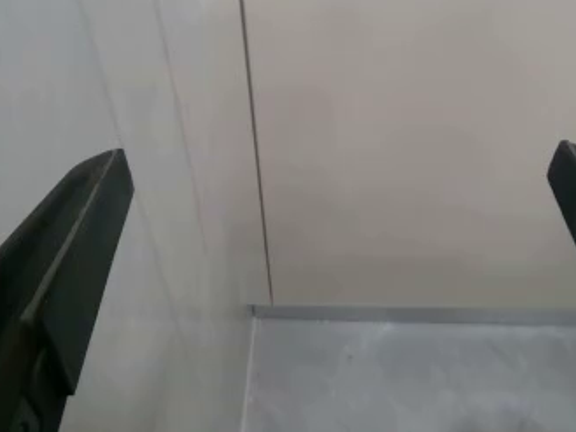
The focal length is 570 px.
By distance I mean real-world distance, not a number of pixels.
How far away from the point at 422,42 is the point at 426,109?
0.226 ft

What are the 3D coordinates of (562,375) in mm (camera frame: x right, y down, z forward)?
(376, 217, 778)

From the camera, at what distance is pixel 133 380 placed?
1.090 feet

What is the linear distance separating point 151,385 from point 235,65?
0.256 meters

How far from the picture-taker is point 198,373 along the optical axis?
0.486 meters

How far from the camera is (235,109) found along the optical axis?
1.647ft

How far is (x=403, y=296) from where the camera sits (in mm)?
719

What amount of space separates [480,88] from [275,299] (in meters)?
0.381

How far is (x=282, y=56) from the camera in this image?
1.516 feet

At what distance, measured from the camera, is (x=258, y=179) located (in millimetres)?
569

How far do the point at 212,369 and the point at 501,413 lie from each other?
1.374 feet

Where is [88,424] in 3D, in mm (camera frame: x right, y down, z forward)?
(-95, 99, 278)

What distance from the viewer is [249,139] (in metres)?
0.530

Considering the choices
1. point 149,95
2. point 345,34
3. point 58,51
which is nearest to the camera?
point 58,51

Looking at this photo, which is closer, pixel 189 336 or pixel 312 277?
pixel 189 336

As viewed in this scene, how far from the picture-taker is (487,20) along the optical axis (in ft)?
1.422

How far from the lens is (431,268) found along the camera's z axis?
2.222ft

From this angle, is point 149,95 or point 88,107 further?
point 149,95

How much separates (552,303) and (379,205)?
297mm

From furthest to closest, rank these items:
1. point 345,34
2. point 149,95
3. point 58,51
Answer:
1. point 345,34
2. point 149,95
3. point 58,51

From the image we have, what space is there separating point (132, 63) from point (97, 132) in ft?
0.175

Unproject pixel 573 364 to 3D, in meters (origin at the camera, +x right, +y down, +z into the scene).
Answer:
(0.395, 0.205, 0.787)

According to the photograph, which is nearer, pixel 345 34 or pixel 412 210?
pixel 345 34
